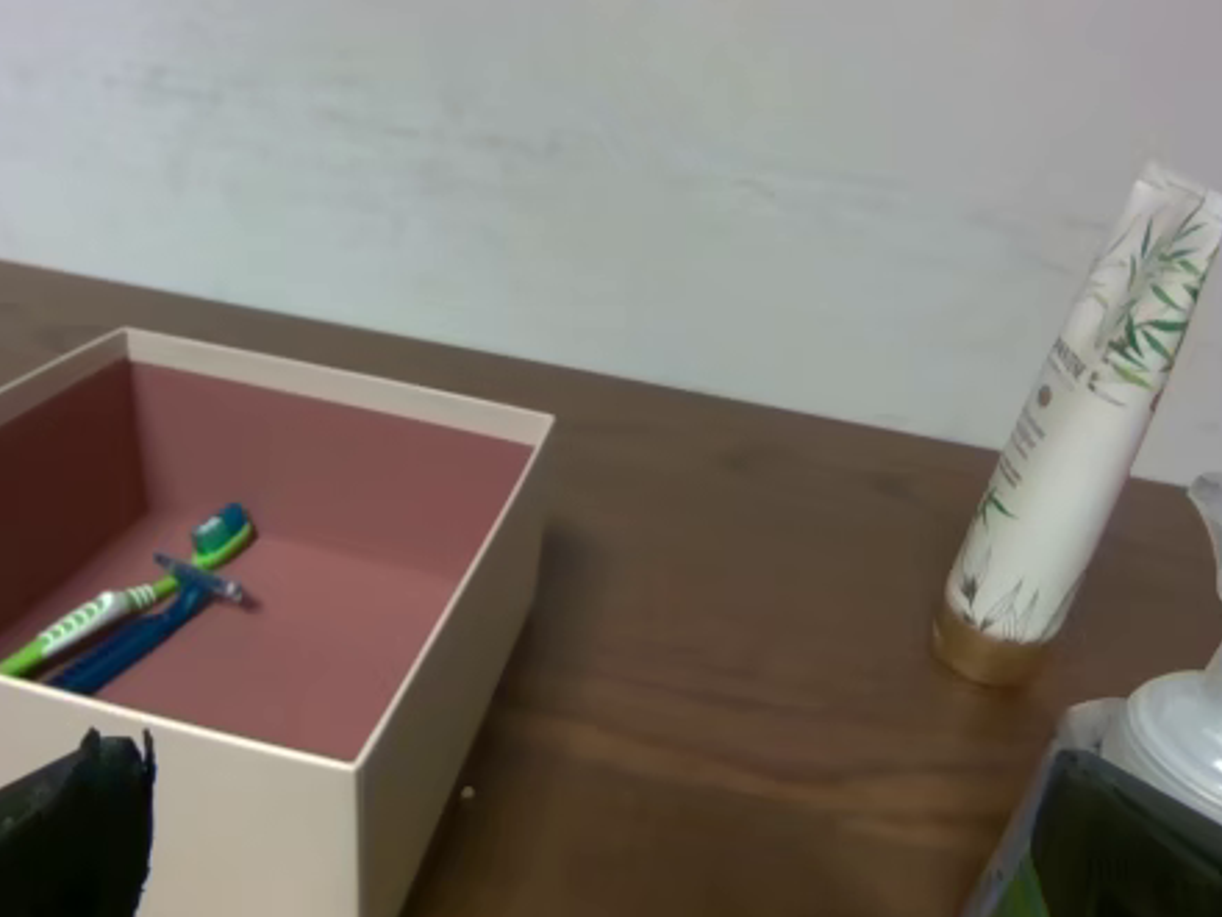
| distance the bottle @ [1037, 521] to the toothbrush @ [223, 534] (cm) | 33.1 |
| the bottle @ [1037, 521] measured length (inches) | 7.9 |
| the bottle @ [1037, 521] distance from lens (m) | 0.339 |
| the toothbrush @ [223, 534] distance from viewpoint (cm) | 38.8 |
